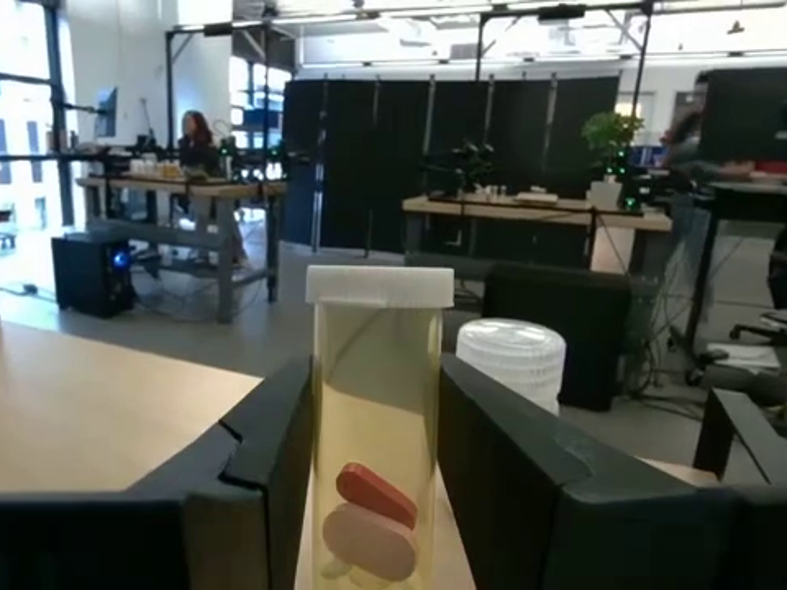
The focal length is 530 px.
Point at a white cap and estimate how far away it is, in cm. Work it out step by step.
Pixel: (404, 287)
Edge pixels: (307, 285), (453, 288)
Apparent span = √((453 − 307)² + (288 − 285)²) = 146 px
Actual span ≈ 2.8 cm
Depth = focal length × actual span ÷ apparent span = 530 × 2.8 ÷ 146 = 10.2 cm
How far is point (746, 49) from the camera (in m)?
3.476
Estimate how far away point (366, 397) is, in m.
0.100
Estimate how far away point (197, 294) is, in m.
3.696
